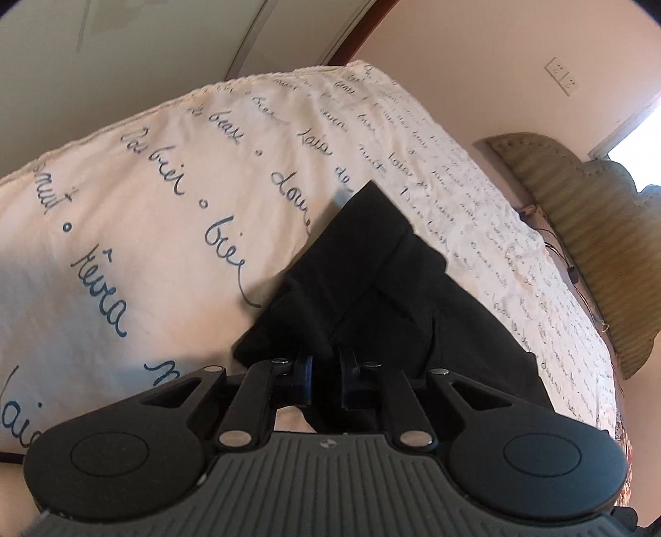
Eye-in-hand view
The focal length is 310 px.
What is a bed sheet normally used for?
It is used to cover a mattress.
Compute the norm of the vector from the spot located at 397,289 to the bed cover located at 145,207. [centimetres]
14.9 cm
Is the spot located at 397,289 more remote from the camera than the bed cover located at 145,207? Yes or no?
Yes
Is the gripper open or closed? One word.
Closed
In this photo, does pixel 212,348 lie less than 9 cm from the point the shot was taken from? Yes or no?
No
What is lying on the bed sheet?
A piece of black cloth is lying on the bed sheet.
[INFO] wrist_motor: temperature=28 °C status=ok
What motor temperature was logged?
28 °C
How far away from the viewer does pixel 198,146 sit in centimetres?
16.8 cm
